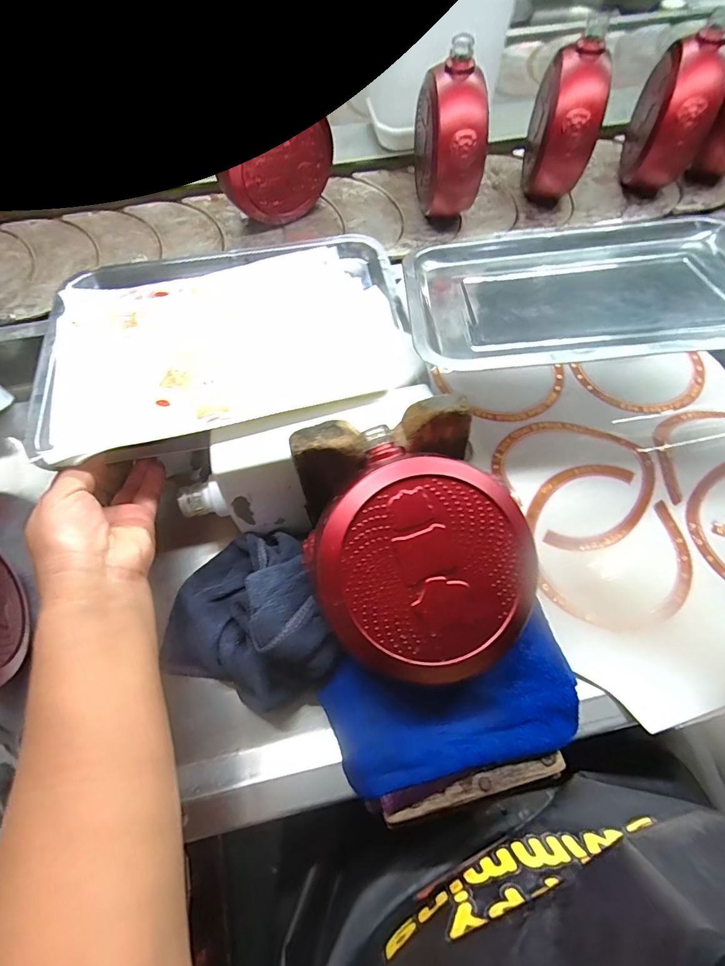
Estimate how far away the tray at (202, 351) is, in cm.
43.3
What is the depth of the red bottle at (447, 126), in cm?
49.9
